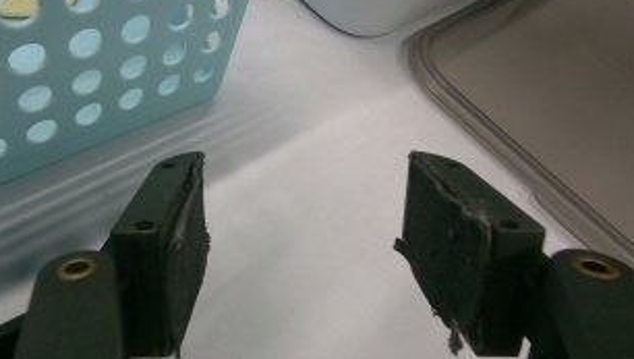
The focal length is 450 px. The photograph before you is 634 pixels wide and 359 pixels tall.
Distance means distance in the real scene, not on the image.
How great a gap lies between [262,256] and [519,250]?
3.84 inches

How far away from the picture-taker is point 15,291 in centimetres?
12.2

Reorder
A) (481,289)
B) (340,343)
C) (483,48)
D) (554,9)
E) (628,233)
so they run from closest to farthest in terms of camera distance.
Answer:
(481,289), (340,343), (628,233), (483,48), (554,9)

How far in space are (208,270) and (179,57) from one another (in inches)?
2.81

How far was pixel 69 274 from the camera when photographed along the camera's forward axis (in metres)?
0.064

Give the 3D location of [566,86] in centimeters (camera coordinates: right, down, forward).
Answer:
(14.9, -5.6, 28.3)

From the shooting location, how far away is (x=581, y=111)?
0.893 ft

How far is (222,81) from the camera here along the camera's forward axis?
193mm

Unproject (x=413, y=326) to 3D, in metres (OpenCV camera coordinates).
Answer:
(0.033, 0.051, 0.163)

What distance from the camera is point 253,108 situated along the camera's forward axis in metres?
0.191

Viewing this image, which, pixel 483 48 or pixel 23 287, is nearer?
pixel 23 287

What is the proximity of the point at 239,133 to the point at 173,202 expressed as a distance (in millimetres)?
105

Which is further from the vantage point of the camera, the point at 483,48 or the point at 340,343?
the point at 483,48

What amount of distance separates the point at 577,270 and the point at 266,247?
0.105m

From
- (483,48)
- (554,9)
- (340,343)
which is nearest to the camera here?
(340,343)

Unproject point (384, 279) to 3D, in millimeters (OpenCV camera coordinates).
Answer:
(24, 36, 169)

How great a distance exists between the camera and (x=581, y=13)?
1.125ft

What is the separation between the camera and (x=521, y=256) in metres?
0.075

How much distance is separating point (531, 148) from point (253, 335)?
171 millimetres

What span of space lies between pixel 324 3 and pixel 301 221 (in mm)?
124

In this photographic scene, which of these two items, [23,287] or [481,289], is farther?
[23,287]

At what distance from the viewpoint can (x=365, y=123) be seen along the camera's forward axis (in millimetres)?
210

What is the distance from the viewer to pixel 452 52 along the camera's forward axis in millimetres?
260
